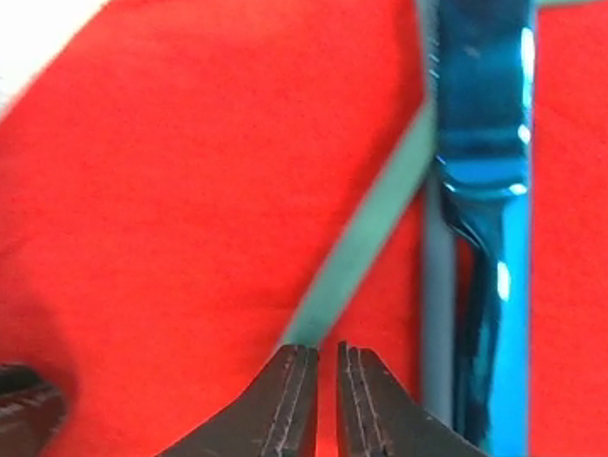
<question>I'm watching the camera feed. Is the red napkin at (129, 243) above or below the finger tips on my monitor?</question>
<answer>The red napkin at (129, 243) appears above the finger tips in the 2D image.</answer>
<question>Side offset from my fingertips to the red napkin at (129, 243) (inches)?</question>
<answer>My estimate is 1.7 in to the left.</answer>
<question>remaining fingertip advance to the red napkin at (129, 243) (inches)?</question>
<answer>Estimated 0.9 in.</answer>
